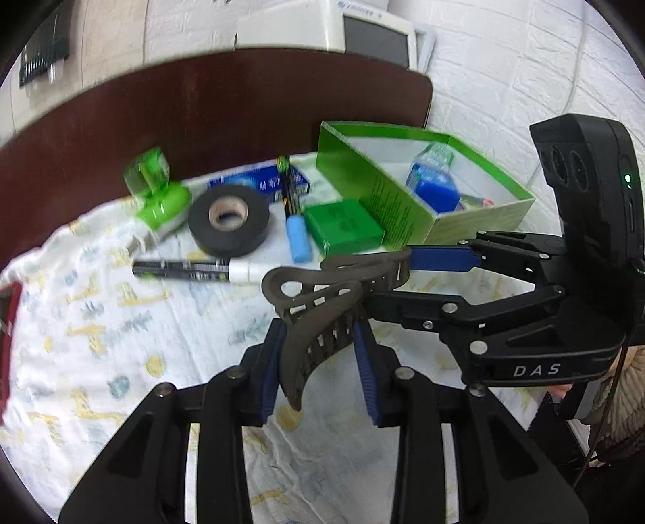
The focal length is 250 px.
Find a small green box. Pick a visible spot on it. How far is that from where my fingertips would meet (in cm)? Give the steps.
Where the fingertips would meet: pixel (323, 329), depth ≈ 13.1 cm
Small green box: pixel (343, 229), depth ≈ 21.8 cm
Forward = object depth − fingertip depth = 21.8 − 13.1 = 8.7 cm
Right of the fingertips ≈ 1.7 cm
Down from the fingertips ≈ -6.5 cm
Straight-line distance = √(forward² + right² + down²) = √(8.7² + 1.7² + (-6.5)²) = 11.0 cm
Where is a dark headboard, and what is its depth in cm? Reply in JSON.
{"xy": [202, 113], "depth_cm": 20.0}
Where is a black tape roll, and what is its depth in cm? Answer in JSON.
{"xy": [230, 221], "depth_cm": 21.7}
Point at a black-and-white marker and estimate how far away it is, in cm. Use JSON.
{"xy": [198, 268], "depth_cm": 17.6}
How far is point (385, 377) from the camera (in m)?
0.08
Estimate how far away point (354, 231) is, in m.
0.22
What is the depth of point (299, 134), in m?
0.29
